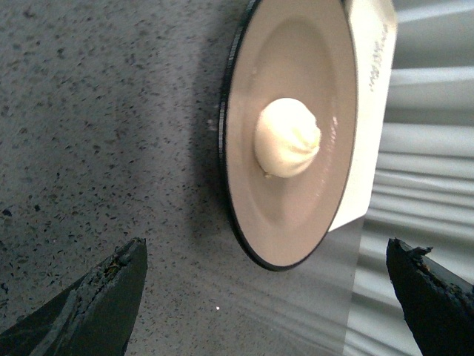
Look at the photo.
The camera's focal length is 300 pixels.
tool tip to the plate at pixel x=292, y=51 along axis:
18.2 centimetres
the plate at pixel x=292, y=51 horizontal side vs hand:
right
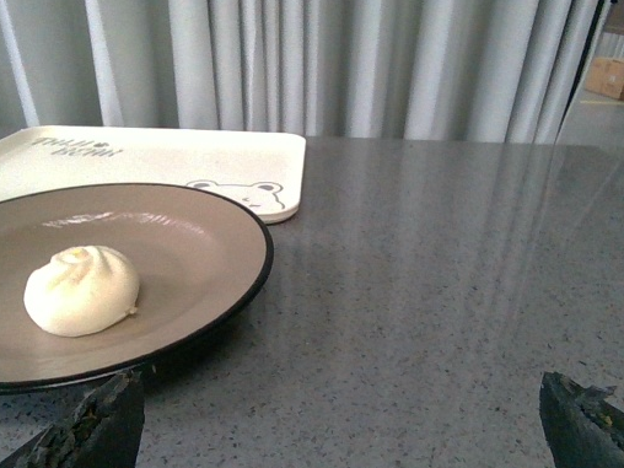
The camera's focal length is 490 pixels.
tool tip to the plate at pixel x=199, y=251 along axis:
22.0 centimetres
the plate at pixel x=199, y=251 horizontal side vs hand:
left
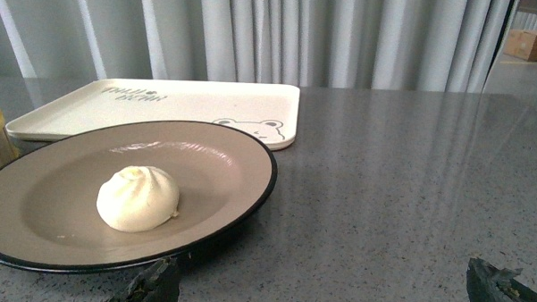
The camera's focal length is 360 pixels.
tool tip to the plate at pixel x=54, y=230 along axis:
12.9 centimetres
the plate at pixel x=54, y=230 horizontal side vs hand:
left
